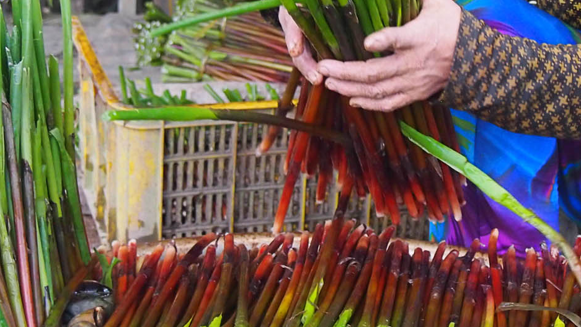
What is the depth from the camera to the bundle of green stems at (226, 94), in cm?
225.4
